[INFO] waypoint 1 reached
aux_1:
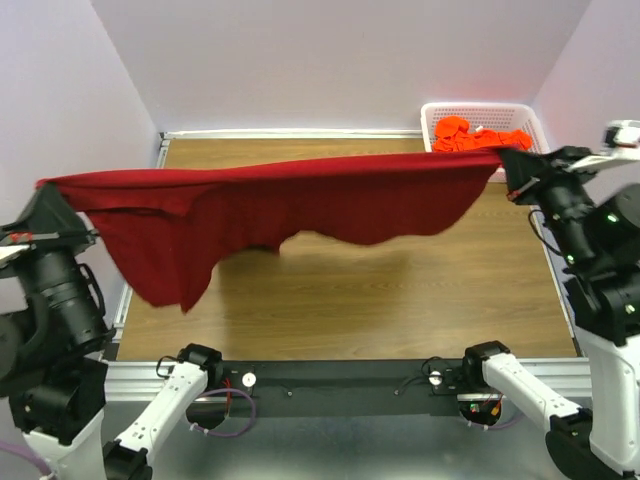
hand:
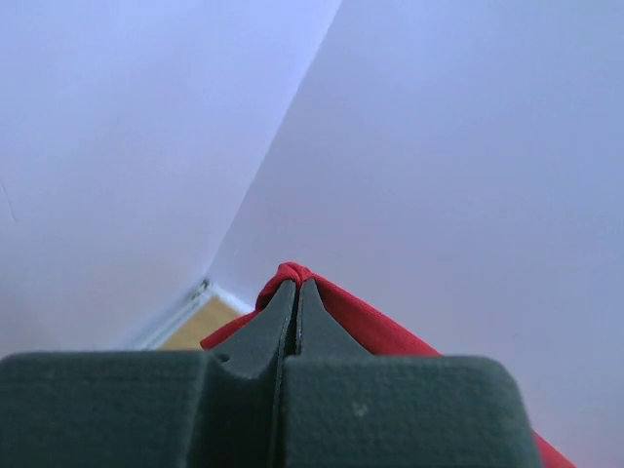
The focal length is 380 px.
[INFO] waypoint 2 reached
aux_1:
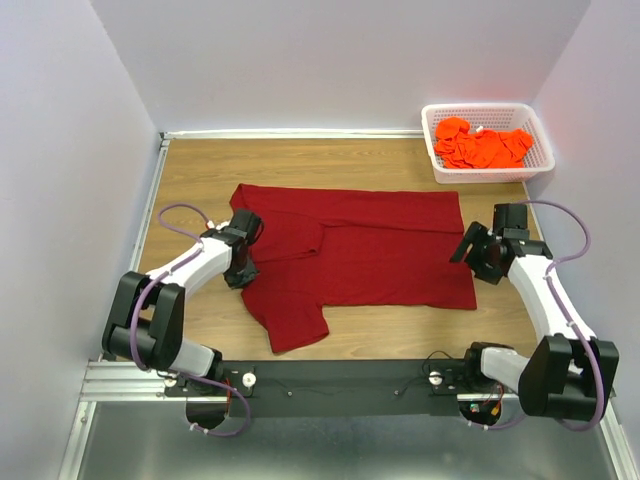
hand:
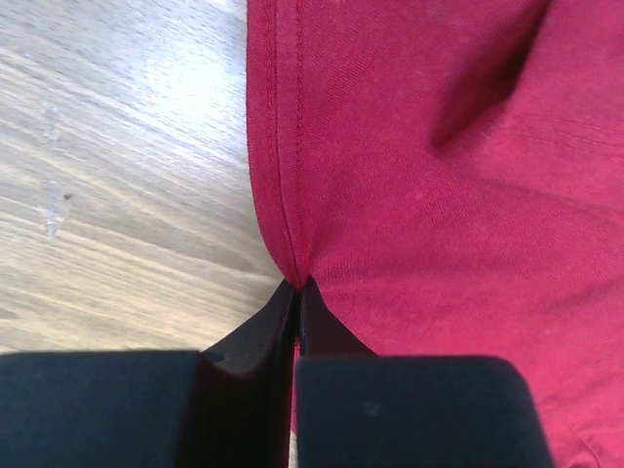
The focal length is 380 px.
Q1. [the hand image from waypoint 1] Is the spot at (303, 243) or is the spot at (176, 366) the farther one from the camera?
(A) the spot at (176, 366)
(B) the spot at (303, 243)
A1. B

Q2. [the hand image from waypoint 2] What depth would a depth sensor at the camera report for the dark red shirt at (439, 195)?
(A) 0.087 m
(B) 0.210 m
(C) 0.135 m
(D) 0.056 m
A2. C

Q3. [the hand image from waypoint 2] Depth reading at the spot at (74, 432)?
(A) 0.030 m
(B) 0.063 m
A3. A

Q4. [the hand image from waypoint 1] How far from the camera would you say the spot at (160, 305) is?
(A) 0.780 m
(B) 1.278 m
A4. A

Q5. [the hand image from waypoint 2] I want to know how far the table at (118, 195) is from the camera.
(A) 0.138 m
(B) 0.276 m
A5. A

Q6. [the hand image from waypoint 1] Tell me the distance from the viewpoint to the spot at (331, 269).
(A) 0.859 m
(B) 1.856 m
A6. A

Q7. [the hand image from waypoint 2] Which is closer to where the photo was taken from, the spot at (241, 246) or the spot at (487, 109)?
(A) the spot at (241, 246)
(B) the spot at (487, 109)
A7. B

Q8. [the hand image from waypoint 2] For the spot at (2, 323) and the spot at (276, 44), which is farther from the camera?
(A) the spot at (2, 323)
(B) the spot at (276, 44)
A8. A

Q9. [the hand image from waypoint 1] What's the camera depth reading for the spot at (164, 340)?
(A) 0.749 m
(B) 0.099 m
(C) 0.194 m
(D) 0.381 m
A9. A

